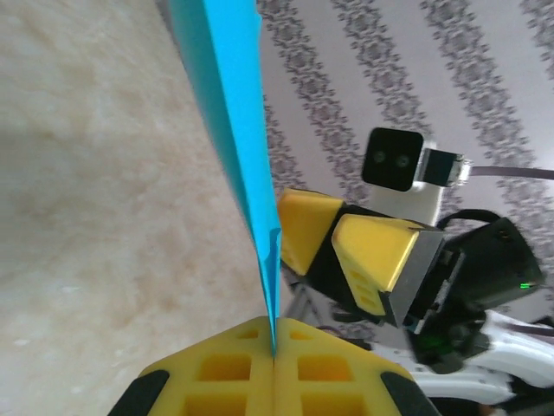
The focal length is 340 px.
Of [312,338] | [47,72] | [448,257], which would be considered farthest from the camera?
[47,72]

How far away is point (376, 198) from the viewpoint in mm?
248

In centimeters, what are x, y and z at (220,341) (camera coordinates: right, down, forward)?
(-1.2, 3.0, 7.7)

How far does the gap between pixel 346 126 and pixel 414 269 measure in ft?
1.85

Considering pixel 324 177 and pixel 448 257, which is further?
pixel 324 177

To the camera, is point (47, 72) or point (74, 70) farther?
point (74, 70)

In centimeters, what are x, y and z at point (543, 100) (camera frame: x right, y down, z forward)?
(47.2, -19.2, 58.4)

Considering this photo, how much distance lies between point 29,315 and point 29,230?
69 millimetres

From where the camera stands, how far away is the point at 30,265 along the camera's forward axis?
0.27 m

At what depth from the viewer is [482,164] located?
24.79 inches

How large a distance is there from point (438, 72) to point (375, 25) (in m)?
0.15

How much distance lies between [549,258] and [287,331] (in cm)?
75.5

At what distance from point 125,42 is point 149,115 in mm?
129

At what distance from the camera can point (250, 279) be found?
573 mm

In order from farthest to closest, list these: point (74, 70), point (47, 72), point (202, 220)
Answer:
point (202, 220)
point (74, 70)
point (47, 72)

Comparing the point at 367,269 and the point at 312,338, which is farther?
the point at 367,269

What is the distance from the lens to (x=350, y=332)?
2.504ft

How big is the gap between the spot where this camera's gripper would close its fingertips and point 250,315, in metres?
0.45

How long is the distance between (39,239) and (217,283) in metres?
0.25

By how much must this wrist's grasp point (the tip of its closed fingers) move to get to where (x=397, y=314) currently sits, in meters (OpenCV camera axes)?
(0.063, 0.018, 0.078)

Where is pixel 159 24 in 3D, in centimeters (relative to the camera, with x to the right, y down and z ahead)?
(-21.7, -36.1, 65.5)

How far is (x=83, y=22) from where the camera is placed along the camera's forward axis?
44.4 centimetres

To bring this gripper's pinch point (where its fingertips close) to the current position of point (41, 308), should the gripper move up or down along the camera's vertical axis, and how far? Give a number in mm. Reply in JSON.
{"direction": "down", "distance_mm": 41}

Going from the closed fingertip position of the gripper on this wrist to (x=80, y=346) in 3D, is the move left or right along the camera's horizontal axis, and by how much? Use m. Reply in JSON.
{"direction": "left", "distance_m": 0.156}

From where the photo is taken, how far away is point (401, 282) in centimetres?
16.2

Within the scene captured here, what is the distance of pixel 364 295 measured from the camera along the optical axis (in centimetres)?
17.5

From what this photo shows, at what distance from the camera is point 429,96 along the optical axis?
24.99 inches
